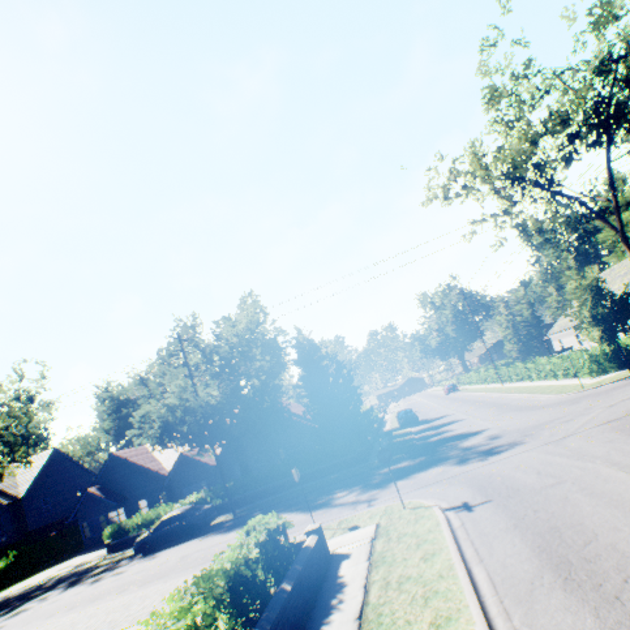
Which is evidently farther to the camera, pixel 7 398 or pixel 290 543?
pixel 7 398

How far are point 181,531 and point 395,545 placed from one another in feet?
59.2

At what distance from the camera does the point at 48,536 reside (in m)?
40.1

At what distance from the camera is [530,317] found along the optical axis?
7581 cm

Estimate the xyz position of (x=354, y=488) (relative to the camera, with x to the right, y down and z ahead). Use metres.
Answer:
(1.94, 8.64, 19.95)

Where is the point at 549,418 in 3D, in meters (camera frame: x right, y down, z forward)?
(11.07, 4.94, 18.94)

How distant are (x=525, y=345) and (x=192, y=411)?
6614 cm

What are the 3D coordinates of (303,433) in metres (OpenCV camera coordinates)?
(-1.01, 10.75, 36.56)

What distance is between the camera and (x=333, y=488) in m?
22.2

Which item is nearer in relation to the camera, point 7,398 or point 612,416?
point 612,416

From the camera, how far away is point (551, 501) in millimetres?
9485

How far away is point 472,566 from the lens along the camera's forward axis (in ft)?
25.8

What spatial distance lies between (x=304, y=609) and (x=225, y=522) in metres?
17.7

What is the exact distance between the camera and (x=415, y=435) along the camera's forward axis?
31768 millimetres

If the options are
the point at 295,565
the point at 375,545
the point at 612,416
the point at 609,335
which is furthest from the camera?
the point at 609,335

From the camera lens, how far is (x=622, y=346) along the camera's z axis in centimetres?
2529

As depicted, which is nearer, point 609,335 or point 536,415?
point 536,415

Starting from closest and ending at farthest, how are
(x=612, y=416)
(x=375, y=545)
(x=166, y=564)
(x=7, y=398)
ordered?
1. (x=375, y=545)
2. (x=612, y=416)
3. (x=166, y=564)
4. (x=7, y=398)

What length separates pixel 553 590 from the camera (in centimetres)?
614

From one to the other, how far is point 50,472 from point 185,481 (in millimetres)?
19378

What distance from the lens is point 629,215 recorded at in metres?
66.4

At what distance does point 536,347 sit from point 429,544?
76.1 metres

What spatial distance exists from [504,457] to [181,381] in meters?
22.2
